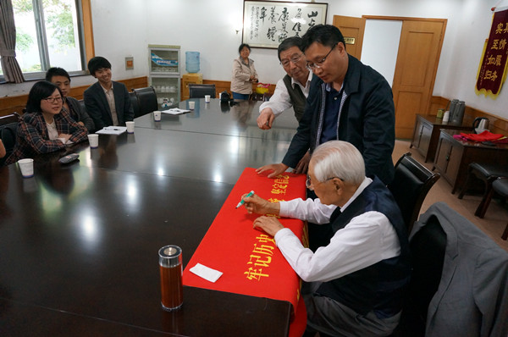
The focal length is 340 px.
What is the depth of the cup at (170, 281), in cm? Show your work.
Edge pixels: (169, 244), (173, 310)
Physical size ≈ 19.4 cm
Size in the image = √((173 - 169)² + (310 - 244)²) = 66 px
Distance from the camera = focal length × physical size / size in the image = 340 × 19.4 / 66 = 99.9 cm
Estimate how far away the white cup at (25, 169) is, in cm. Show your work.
Edge pixels: (25, 158), (25, 178)
Physical size ≈ 11.2 cm
Size in the image = 178 - 158 = 20 px
Distance from the camera = focal length × physical size / size in the image = 340 × 11.2 / 20 = 190.4 cm
